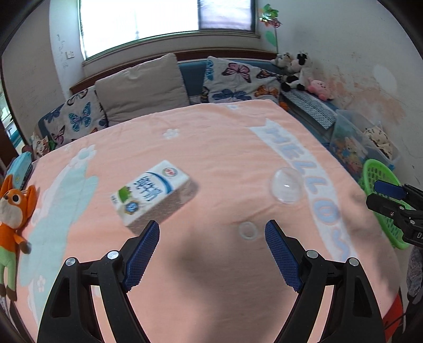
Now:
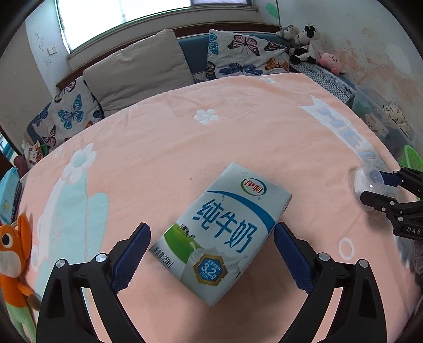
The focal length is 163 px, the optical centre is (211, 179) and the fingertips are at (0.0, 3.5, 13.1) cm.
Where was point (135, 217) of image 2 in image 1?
[111, 190]
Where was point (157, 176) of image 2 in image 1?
[129, 168]
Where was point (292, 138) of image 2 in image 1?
[224, 150]
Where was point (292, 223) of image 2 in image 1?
[197, 204]
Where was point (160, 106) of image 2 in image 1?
[144, 124]
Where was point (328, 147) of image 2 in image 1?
[255, 156]
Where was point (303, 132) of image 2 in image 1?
[237, 146]
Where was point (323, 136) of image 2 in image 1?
[255, 149]
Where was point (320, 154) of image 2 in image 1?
[244, 161]
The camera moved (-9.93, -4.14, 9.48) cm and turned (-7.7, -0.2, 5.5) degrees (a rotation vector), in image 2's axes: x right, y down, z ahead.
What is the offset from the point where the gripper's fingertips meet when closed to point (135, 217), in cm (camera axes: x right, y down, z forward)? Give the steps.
Match in image 1: (111, 190)
Lens distortion: significant, but it mostly cancels in the depth
Without the rotation = (111, 190) rotated by (7.7, 0.2, -5.5) degrees = (113, 178)
Disparity in y = 178 - 217 = -39 px
Pixels from centre = 178 - 179 = -1 px
Depth = (focal length · move down - pixels from centre · move ahead) / disparity = (163 · (-4.14) - (-1) · 9.48) / (-39) = (-674.82 - (-9.48)) / (-39) = -665.34 / (-39) = 17.1 cm
Right of the camera ≈ -8.8 cm
Down from the camera ≈ 4.4 cm
From the fingertips = (right, down, depth) - fingertips = (-8.8, 4.4, 17.1) - (0.0, 3.5, 13.1) = (-8.8, 0.9, 4.0) cm
If I closed now, would that point be between the fingertips? no
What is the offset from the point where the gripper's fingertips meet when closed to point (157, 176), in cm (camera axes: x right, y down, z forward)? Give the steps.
Match in image 1: (129, 168)
Lens distortion: too large to triangulate
Depth ≈ 19.8 cm
Right of the camera ≈ -6.8 cm
Down from the camera ≈ -0.4 cm
From the fingertips = (right, down, depth) - fingertips = (-6.8, -0.4, 19.8) - (0.0, 3.5, 13.1) = (-6.8, -3.9, 6.7) cm
If I closed now, would that point be between the fingertips? no
